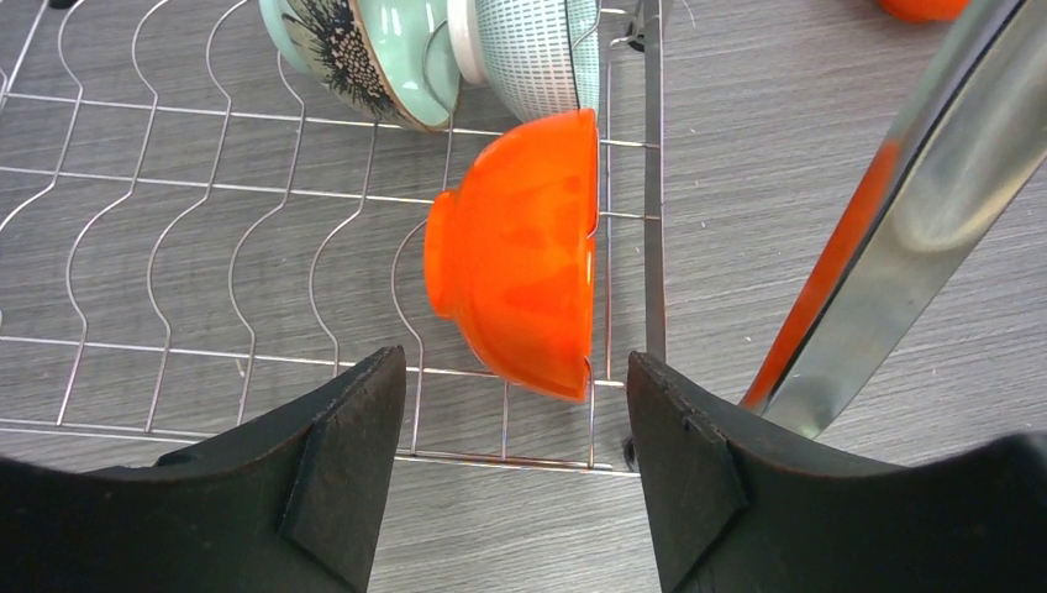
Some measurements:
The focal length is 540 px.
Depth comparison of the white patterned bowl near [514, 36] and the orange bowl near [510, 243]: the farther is the white patterned bowl.
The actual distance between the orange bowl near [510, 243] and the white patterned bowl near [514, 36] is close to 9.4 centimetres.
